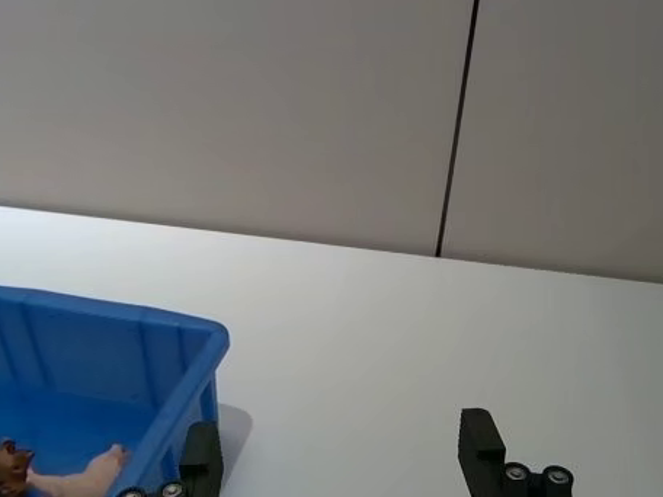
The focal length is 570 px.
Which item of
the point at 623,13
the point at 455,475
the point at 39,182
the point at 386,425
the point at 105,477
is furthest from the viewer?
the point at 39,182

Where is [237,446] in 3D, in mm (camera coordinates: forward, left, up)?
(331, 56, -118)

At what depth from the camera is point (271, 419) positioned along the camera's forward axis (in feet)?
1.15

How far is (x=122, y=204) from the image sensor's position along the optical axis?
57.9cm

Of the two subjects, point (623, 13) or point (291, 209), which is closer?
point (623, 13)

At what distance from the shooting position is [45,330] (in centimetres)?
33.4

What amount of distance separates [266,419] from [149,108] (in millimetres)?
320

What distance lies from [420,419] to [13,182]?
1.584 feet

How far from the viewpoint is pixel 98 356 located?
1.102 feet

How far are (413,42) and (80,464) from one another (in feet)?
1.25

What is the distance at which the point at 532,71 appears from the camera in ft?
1.50

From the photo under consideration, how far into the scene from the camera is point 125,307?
32.5 centimetres

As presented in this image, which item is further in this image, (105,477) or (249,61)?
(249,61)

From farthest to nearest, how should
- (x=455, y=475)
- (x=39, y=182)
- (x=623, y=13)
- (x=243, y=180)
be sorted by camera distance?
(x=39, y=182)
(x=243, y=180)
(x=623, y=13)
(x=455, y=475)

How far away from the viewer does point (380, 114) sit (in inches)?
19.43

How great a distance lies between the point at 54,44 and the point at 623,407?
0.54 meters

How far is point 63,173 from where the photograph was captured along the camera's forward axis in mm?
576

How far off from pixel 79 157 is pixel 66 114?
0.04m

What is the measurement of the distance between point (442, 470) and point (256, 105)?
0.34m

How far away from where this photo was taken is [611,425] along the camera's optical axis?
358mm

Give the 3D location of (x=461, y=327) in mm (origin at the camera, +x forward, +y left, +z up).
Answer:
(442, -101, -62)

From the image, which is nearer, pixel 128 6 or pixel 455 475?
pixel 455 475

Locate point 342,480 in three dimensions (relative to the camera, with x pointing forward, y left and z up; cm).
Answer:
(31.3, -0.6, -13.0)
